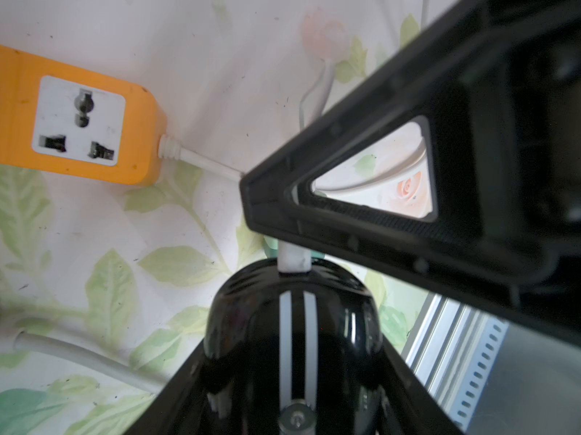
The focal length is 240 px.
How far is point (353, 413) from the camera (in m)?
0.07
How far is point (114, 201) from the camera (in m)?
0.15
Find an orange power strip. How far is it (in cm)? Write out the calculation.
Position in the image: (44, 115)
Opposite edges: (45, 170), (62, 63)
Span in pixels = √((62 - 45)² + (170 - 63)²) = 108 px
Actual span ≈ 4.8 cm
Distance from the camera = focal length × actual span / span in pixels = 240 × 4.8 / 108 = 10.7 cm
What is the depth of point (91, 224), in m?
0.15
